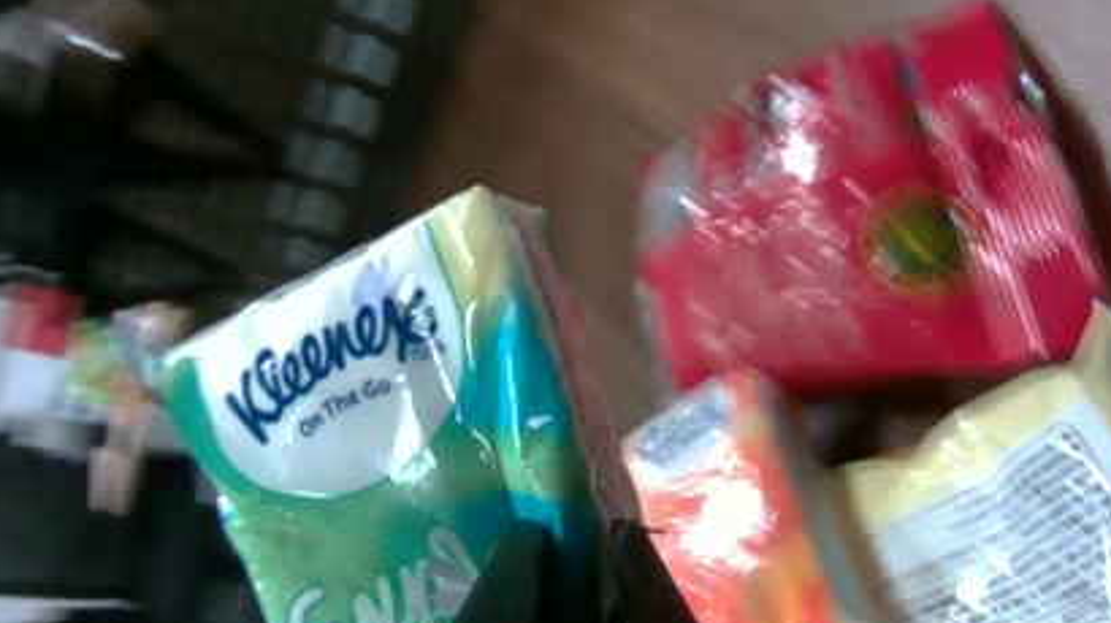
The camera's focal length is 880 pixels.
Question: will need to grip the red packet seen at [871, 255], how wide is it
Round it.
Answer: Roughly 9 centimetres.

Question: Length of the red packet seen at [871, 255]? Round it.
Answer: Looks like 13 centimetres.

